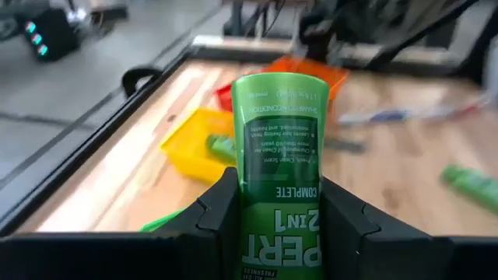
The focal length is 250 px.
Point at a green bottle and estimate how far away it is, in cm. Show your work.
Location: (279, 166)
Edge pixels: (237, 176), (320, 176)
Size in the image = 320 - 237 = 83 px
Actual size ≈ 2.8 cm
Depth = focal length × actual size / size in the image = 250 × 2.8 / 83 = 8.4 cm
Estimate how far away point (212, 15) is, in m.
4.20
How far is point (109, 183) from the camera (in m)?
0.39
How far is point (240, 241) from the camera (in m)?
0.08
